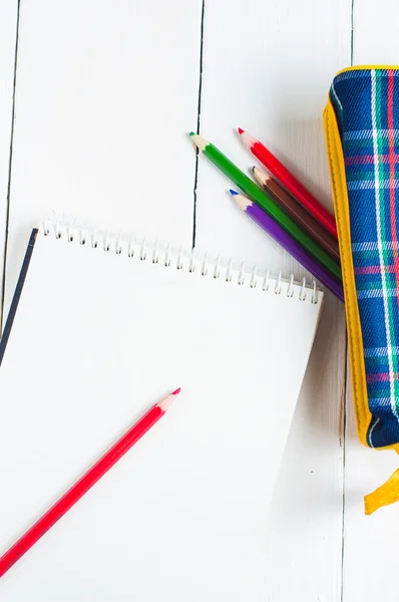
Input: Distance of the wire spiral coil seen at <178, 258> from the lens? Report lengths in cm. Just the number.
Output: 53.5
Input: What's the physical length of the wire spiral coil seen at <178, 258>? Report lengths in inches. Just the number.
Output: 5.8
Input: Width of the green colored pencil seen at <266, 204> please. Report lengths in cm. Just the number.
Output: 0.7
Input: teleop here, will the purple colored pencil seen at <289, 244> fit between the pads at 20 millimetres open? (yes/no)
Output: yes
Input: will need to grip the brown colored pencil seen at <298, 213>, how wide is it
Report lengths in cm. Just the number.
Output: 0.8
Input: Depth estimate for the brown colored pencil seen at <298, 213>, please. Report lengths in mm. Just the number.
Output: 545
